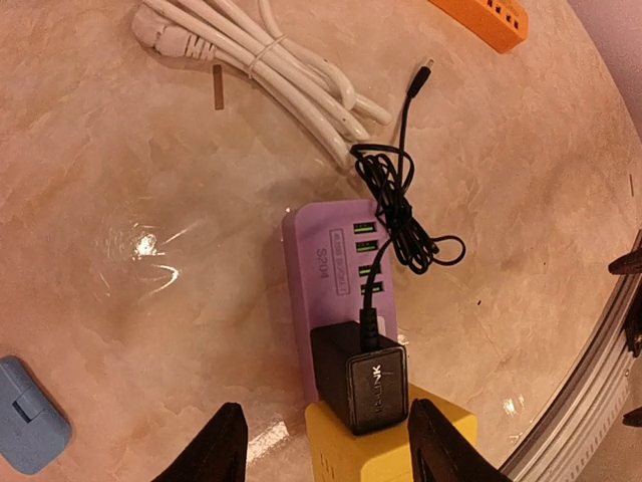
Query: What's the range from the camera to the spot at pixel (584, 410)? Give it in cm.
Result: 28.9
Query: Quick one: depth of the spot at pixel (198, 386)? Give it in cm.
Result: 18.0
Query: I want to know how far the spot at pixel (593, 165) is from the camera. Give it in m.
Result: 0.304
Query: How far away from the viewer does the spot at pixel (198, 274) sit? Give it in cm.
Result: 18.4
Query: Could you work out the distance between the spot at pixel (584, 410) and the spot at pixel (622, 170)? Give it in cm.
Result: 29.5
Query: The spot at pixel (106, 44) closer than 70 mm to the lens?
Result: no
